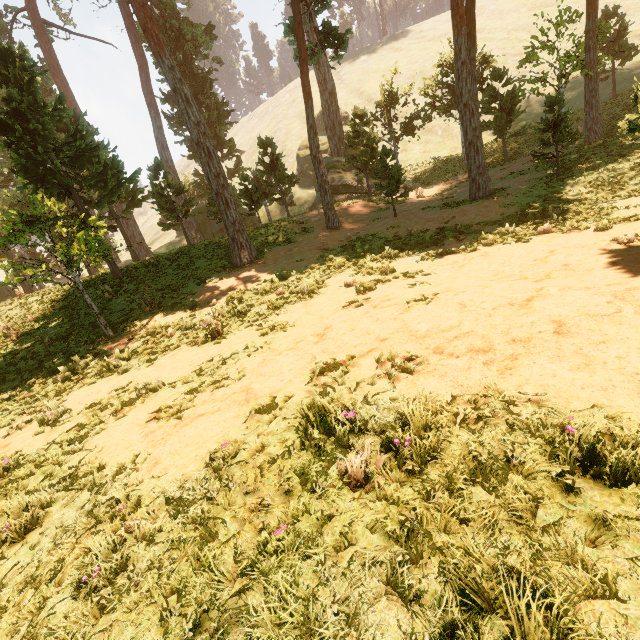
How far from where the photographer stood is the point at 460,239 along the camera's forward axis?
1283 centimetres

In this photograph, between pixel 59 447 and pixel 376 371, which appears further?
pixel 59 447

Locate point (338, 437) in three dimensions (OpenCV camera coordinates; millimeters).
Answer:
(206, 1306, 3557)

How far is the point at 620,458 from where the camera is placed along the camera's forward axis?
240 centimetres

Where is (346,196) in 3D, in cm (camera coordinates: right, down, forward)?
(225, -1050, 2722)

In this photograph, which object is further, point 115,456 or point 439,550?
point 115,456

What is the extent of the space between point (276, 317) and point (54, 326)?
479 inches

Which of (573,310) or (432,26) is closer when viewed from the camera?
(573,310)

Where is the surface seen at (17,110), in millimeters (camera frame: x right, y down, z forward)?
(-12932, -8956, 13680)

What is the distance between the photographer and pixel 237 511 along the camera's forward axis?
10.2 feet

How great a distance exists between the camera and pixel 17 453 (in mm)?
6156

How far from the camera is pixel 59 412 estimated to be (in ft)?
24.2

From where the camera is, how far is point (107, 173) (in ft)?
54.1

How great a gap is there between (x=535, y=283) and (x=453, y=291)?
160 centimetres

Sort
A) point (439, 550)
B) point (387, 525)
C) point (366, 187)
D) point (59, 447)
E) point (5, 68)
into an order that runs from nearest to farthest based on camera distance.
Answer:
point (439, 550) < point (387, 525) < point (59, 447) < point (5, 68) < point (366, 187)

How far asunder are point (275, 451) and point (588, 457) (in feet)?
9.52

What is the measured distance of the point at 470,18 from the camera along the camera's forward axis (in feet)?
58.7

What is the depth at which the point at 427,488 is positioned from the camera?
8.61ft

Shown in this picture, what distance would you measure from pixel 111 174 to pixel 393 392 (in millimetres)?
19476

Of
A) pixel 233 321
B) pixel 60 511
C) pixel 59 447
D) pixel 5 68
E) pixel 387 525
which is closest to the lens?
pixel 387 525

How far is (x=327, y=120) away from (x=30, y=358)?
2811 cm

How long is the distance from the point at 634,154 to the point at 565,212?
6235 mm

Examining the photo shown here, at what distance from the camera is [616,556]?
1.85 meters
